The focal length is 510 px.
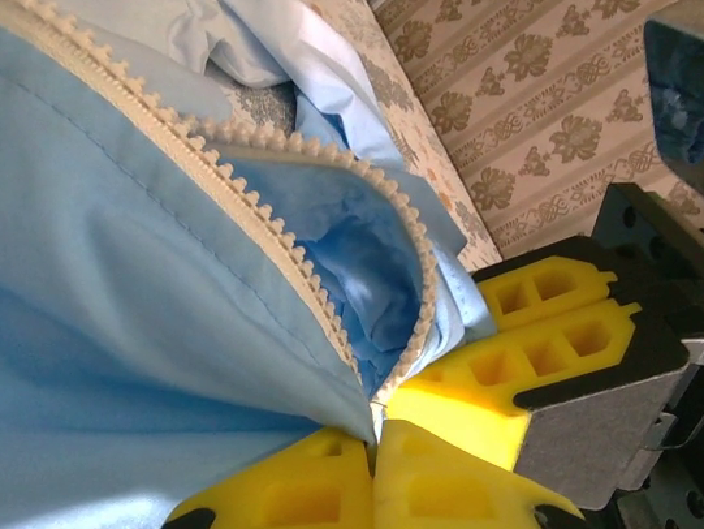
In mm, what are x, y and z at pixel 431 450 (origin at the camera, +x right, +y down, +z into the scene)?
(12, 29, 79)

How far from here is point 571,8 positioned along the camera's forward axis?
677mm

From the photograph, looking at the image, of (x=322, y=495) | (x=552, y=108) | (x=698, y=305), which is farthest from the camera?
(x=552, y=108)

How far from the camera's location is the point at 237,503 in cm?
6.6

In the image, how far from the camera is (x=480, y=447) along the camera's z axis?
11.9 centimetres

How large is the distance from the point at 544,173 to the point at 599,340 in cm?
65.1

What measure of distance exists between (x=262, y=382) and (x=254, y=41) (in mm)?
369

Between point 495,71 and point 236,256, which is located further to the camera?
point 495,71

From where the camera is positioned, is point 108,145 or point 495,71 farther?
point 495,71

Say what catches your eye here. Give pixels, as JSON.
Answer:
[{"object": "zipper teeth", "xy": [272, 229]}]

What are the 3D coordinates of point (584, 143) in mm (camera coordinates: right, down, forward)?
(319, -165, 682)

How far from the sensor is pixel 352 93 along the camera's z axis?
0.459 meters

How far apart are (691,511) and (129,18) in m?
0.361

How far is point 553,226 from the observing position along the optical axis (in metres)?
0.716

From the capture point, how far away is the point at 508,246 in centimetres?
75.7

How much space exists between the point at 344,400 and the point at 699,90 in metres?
0.097

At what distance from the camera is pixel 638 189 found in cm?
16.1

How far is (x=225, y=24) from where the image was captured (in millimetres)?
370
